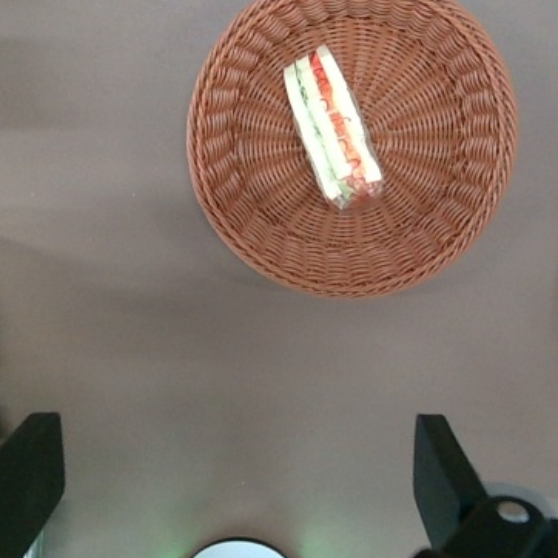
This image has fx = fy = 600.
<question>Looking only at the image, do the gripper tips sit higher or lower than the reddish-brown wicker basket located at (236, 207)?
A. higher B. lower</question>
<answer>B</answer>
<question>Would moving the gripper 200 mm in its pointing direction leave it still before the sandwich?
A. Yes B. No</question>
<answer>A</answer>
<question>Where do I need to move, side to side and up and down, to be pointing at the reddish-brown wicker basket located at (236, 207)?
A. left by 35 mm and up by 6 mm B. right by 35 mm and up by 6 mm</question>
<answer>A</answer>
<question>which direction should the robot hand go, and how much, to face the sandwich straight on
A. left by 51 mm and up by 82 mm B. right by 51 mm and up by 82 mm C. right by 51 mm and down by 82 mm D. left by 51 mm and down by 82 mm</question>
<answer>B</answer>
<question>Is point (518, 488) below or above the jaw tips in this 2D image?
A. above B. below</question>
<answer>B</answer>
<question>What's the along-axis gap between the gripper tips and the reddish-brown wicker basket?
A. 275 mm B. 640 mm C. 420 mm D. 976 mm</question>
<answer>C</answer>
